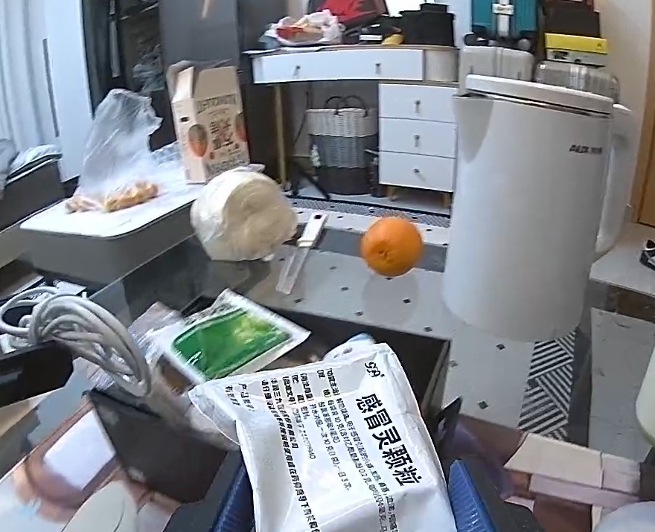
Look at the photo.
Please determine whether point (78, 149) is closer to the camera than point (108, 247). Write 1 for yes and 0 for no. 0
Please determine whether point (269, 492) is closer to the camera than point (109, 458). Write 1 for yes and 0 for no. 1
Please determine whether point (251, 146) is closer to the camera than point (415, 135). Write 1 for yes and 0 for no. 0
